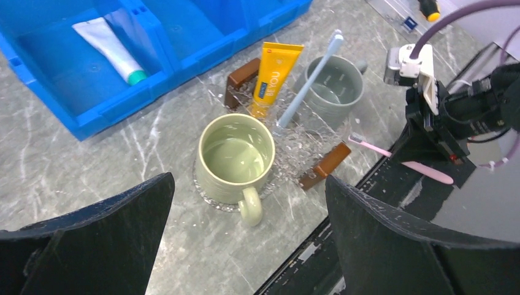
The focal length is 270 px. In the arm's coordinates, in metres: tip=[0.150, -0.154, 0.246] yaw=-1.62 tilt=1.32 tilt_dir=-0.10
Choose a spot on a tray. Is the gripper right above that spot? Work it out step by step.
Tray: pixel (298, 146)
Spot straight below the gripper: (221, 232)
Offset right in the picture: about 0.110 m
Offset up in the picture: about 0.129 m
Picture right, in the arm's axes = (cos(yaw), sin(yaw)) = (cos(-1.62), sin(-1.62)) = (-0.049, -0.999)
Picture up, in the arm's axes = (-sin(yaw), cos(yaw)) = (0.999, -0.049)
Move = offset right * picture right + offset up * picture up = 0.110 * (-0.049, -0.999) + 0.129 * (0.999, -0.049) = (0.123, -0.116) m
Goal = tip + move = (0.150, -0.154) + (0.123, -0.116) = (0.273, -0.270) m
Length of the move = sqrt(0.123^2 + (-0.116)^2) = 0.169 m
Lined up (within 0.02 m)? 0.169 >= 0.02, so no
